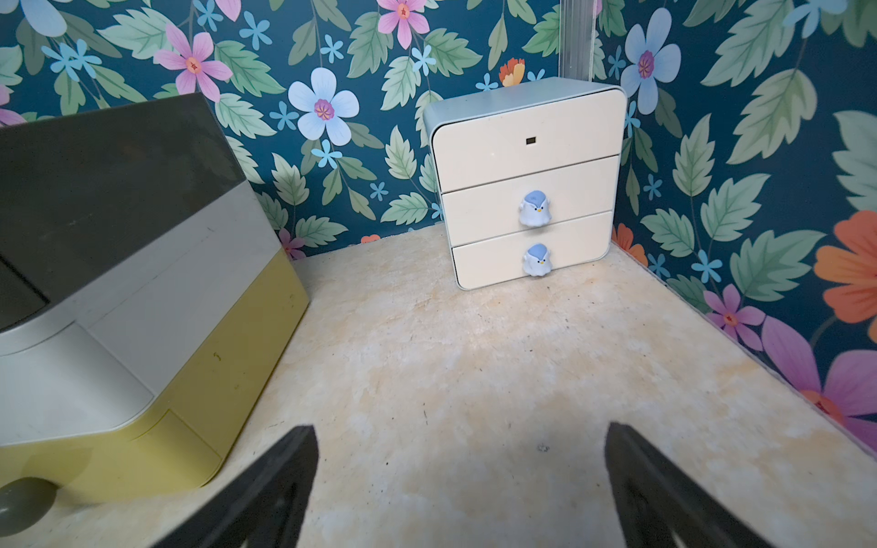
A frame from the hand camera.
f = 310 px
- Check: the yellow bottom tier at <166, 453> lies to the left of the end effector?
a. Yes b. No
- a.
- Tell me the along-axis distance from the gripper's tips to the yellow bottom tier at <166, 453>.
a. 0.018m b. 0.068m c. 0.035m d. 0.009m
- b.
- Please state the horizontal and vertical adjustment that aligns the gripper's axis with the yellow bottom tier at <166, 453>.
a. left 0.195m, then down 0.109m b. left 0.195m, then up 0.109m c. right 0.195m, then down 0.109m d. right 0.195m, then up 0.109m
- a.
